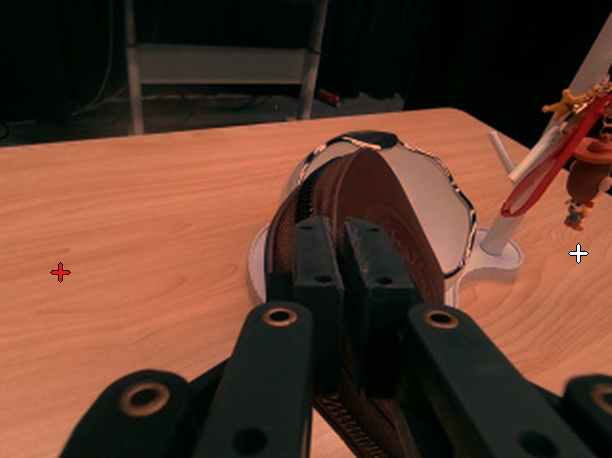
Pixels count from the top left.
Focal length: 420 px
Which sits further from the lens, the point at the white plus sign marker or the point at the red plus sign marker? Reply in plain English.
Of the point at the red plus sign marker and the point at the white plus sign marker, the camera is farther from the point at the white plus sign marker.

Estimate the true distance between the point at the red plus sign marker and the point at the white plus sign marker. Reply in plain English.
A string stretched from the point at the red plus sign marker to the point at the white plus sign marker would measure 48.7 centimetres.

